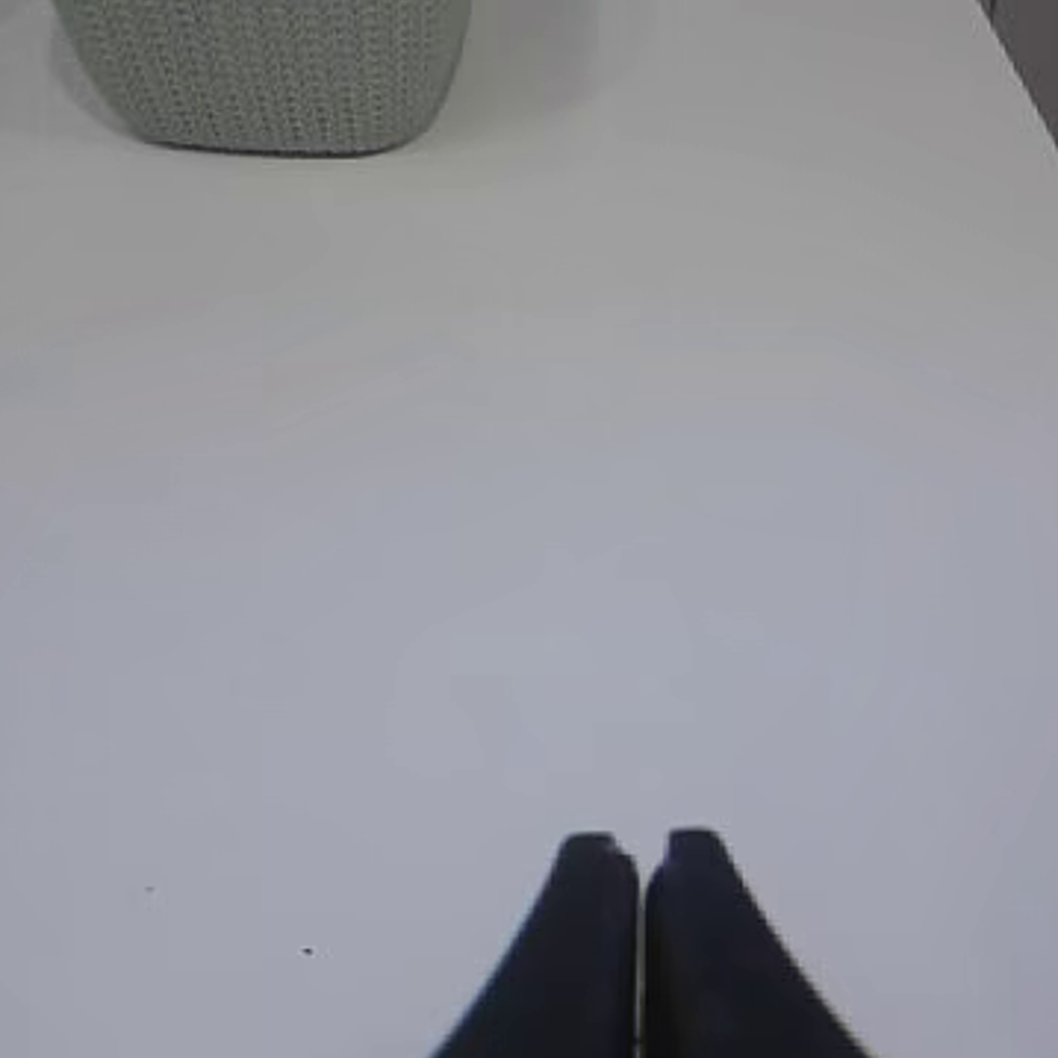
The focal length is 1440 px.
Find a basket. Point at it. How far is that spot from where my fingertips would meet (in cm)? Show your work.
Where the fingertips would meet: pixel (631, 873), depth ≈ 12.1 cm
Basket: pixel (328, 60), depth ≈ 51.4 cm
Ahead = object depth - fingertip depth = 51.4 - 12.1 = 39.3 cm
Right of the fingertips ≈ -11.1 cm
Down from the fingertips ≈ -20.6 cm
Distance = √(ahead² + right² + down²) = √(39.3² + (-11.1)² + (-20.6)²) = 45.7 cm
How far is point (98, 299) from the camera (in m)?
0.50
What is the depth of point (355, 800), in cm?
37.4
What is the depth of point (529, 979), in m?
0.09
